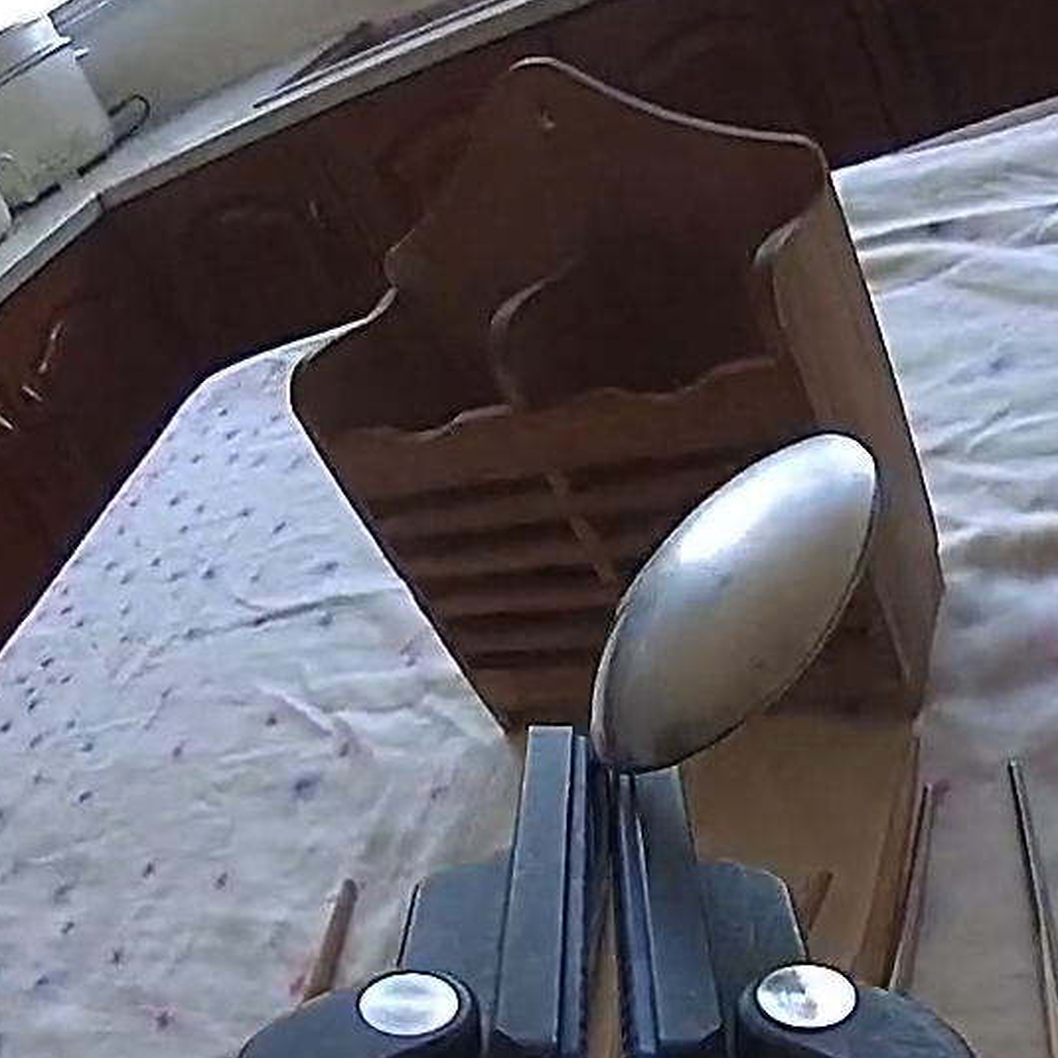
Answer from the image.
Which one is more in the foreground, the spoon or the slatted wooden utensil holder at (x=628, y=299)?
spoon

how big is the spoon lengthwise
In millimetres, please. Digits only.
40

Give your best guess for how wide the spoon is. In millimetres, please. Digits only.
19

